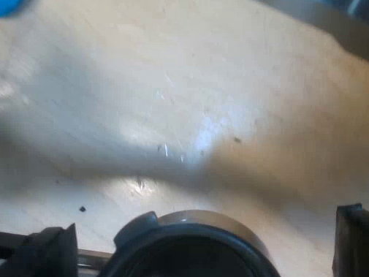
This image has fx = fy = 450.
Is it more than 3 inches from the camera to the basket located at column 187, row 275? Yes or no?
yes
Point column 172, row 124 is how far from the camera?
roughly 10.1 inches
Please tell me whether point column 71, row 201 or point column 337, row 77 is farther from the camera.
point column 71, row 201
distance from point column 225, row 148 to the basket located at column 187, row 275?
roughly 5.3 inches
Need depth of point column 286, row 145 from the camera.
roughly 9.6 inches
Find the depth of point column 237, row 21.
roughly 9.6 inches
